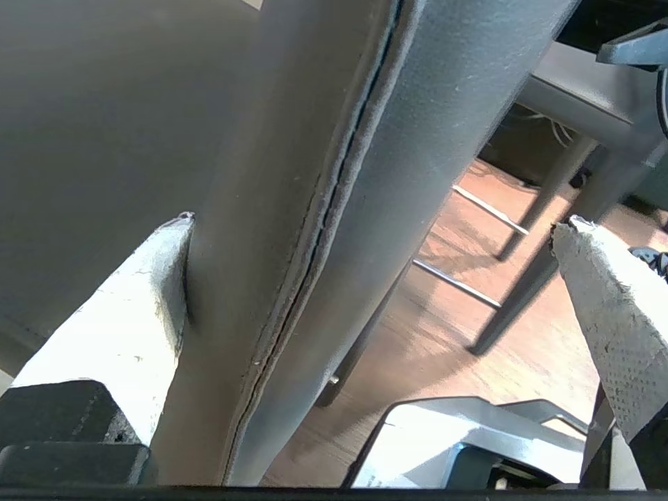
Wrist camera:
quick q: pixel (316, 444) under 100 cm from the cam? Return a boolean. True
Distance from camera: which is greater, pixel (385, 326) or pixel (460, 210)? Pixel (460, 210)
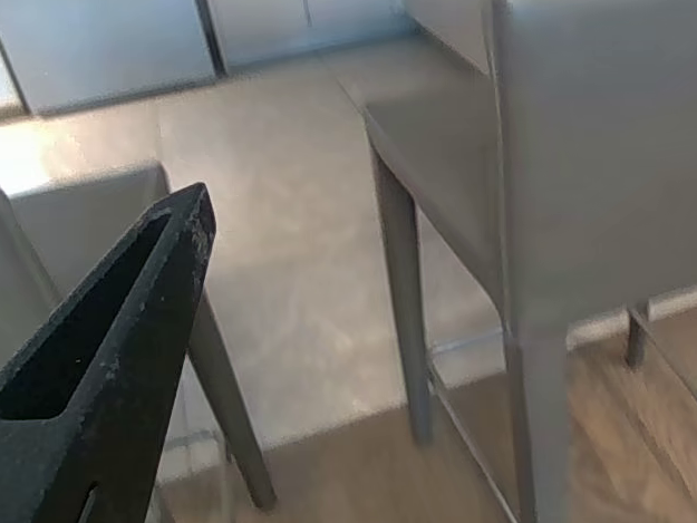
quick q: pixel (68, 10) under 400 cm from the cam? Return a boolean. True
